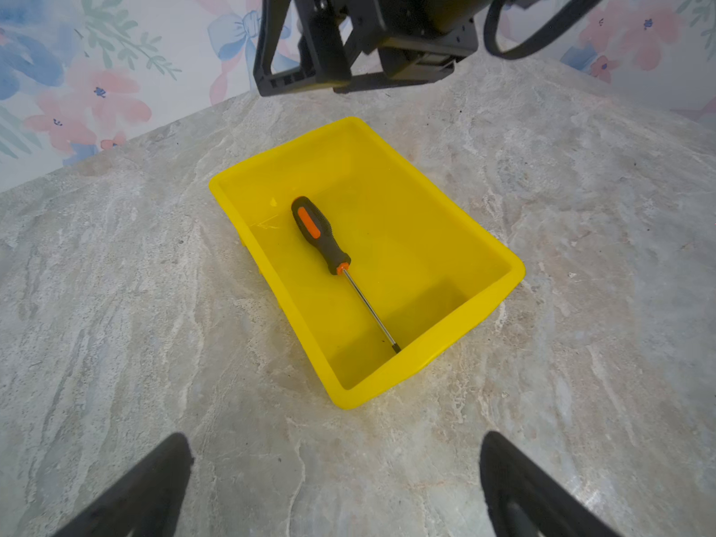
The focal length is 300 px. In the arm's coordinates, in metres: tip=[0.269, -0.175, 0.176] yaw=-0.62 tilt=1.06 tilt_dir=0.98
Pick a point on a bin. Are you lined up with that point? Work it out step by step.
Bin: at (377, 388)
Where the gripper would land, going straight down: (343, 472)
Gap right in the image ≈ 0.024 m
Gap up in the image ≈ 0.040 m
Image right, in the arm's axes = (cos(yaw), sin(yaw)) = (cos(-0.62), sin(-0.62)) = (0.814, -0.581)
Image up, in the arm's axes = (-sin(yaw), cos(yaw)) = (0.581, 0.814)
Move = gap right × image right + gap up × image up = 0.024 × (0.814, -0.581) + 0.040 × (0.581, 0.814) = (0.043, 0.019) m
Target = tip + move = (0.269, -0.175) + (0.043, 0.019) = (0.312, -0.156) m
Length of the move = √(0.043² + 0.019²) = 0.047 m
Lined up (within 0.02 m)? 0.047 ≥ 0.02, so no
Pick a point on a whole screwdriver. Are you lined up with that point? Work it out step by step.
Whole screwdriver: at (321, 235)
Where the gripper would land, going straight down: (343, 472)
Gap right in the image ≈ -0.018 m
Gap up in the image ≈ 0.194 m
Image right, in the arm's axes = (cos(yaw), sin(yaw)) = (cos(-0.62), sin(-0.62)) = (0.814, -0.581)
Image up, in the arm's axes = (-sin(yaw), cos(yaw)) = (0.581, 0.814)
Move = gap right × image right + gap up × image up = -0.018 × (0.814, -0.581) + 0.194 × (0.581, 0.814) = (0.098, 0.168) m
Target = tip + move = (0.269, -0.175) + (0.098, 0.168) = (0.367, -0.007) m
Length of the move = √(0.098² + 0.168²) = 0.194 m
Lined up (within 0.02 m)? 0.194 ≥ 0.02, so no
